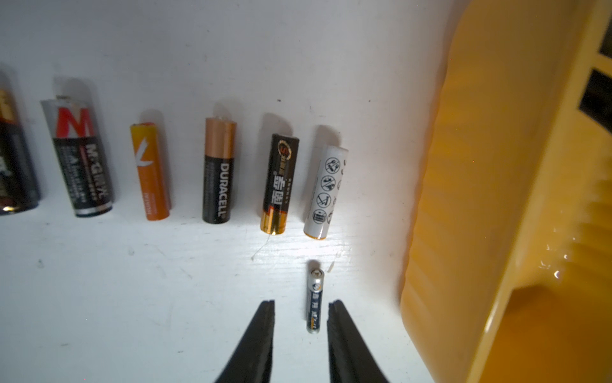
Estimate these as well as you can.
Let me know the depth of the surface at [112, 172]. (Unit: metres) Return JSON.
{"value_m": 0.105}
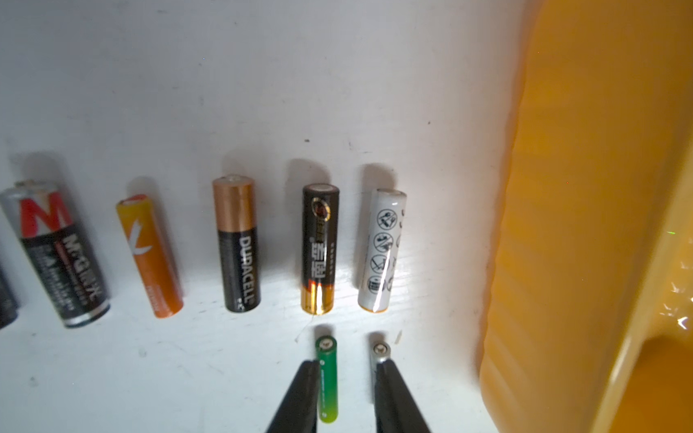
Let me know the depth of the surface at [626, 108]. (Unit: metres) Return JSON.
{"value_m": 0.067}
